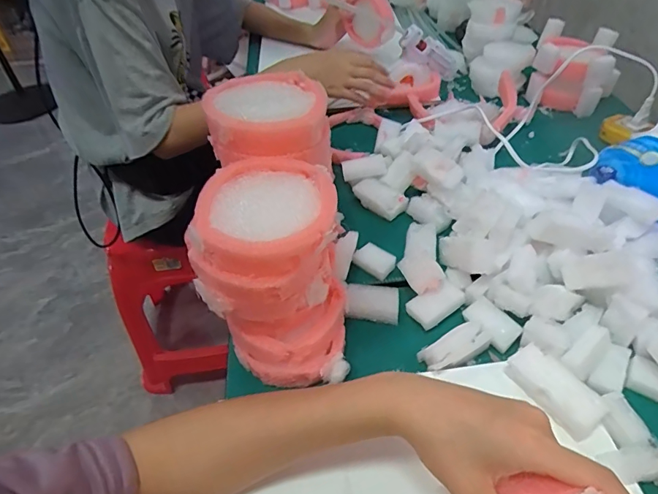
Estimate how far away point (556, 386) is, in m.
0.342
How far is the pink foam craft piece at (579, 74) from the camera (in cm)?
67.5
